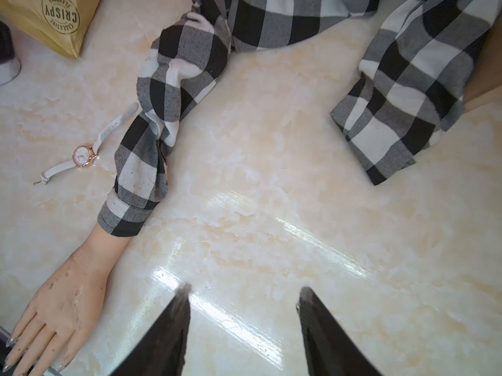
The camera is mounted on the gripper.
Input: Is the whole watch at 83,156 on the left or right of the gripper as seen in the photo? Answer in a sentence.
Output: The lateral correction needed for the whole watch at 83,156 is to the left.
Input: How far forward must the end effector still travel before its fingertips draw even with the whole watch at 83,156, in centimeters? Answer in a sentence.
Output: Moving straight along its axis, the tool tip reaches the level of the whole watch at 83,156 after 23.4 cm.
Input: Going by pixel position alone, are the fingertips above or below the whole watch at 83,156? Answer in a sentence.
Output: In the photo, the fingertips are below the whole watch at 83,156.
